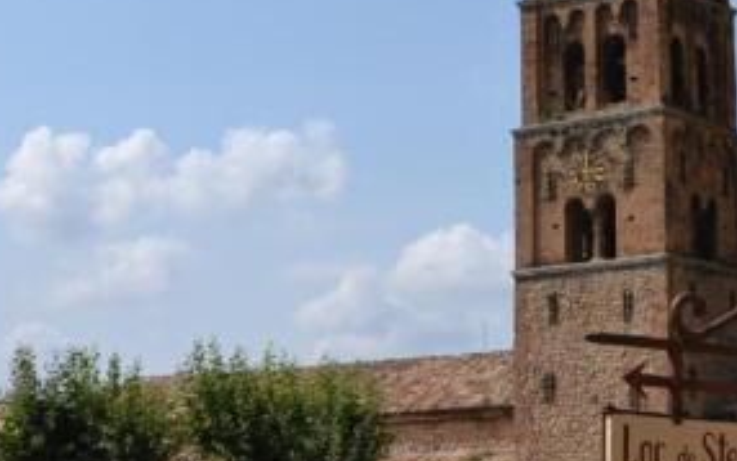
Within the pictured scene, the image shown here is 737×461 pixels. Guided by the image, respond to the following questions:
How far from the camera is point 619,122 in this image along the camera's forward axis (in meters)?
39.7

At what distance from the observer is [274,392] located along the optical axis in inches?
1432

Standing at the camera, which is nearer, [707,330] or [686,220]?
[707,330]

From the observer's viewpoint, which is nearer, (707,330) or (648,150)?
(707,330)

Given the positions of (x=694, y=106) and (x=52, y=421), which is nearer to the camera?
(x=52, y=421)

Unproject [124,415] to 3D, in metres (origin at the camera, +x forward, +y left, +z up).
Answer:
(35.22, 5.01, -3.83)

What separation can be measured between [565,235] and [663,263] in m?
2.94

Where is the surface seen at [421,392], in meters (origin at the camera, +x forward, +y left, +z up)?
(45.31, -1.43, -4.37)

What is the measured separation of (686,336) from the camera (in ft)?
25.3

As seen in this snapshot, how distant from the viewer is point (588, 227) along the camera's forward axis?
40.3m

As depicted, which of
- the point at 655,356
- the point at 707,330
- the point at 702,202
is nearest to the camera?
the point at 707,330

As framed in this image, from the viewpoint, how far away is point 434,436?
44.0 metres

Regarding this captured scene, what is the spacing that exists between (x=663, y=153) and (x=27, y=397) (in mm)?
15271

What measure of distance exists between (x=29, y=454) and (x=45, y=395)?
1.23 m

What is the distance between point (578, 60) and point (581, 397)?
340 inches

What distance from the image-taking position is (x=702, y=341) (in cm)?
784

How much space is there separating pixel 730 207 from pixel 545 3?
6.85m

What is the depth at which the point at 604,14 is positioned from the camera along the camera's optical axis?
4073cm

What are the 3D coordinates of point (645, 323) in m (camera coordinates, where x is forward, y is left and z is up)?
(38.12, -6.34, -2.12)

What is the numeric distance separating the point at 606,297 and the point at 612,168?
10.4 ft

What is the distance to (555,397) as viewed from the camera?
39.0 meters

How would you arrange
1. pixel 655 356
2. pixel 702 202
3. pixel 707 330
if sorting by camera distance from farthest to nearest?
pixel 702 202 → pixel 655 356 → pixel 707 330

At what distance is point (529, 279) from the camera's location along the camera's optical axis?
4010cm
